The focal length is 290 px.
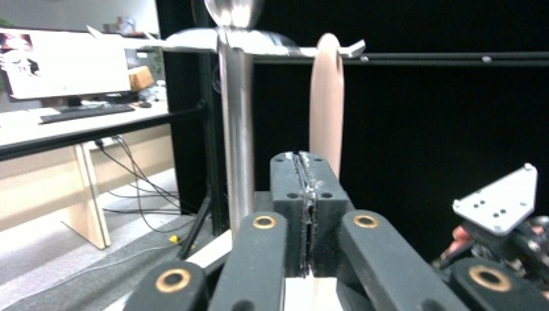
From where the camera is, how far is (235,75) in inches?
6.18

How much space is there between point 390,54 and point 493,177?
54.6 cm

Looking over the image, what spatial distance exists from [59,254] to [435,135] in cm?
188.1

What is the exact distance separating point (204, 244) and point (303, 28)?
1.214 meters

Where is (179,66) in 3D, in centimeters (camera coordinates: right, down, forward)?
(-42.6, -40.0, 127.5)

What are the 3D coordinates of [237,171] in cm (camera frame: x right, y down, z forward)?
(-2.3, 1.0, 17.6)

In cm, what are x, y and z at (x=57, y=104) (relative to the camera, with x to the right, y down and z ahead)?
(-120.7, -28.2, 155.9)

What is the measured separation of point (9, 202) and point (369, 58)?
155.4 centimetres

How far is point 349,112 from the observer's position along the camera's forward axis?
1154 millimetres

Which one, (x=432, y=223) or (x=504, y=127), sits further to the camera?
(x=432, y=223)

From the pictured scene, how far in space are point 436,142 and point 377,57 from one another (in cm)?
37.5

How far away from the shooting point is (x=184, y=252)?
1.454 metres

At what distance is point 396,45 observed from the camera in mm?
1010

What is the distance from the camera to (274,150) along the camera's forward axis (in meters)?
1.391

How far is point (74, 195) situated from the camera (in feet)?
4.500

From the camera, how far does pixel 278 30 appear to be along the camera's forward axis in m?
1.206

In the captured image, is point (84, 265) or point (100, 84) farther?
point (100, 84)

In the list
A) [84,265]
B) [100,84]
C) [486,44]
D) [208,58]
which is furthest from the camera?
[100,84]

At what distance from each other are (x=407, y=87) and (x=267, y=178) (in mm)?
763

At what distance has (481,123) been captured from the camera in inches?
37.19

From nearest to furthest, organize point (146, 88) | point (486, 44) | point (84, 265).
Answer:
point (486, 44), point (84, 265), point (146, 88)

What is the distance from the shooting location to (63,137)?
35.49 inches

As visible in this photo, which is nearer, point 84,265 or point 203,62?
point 203,62
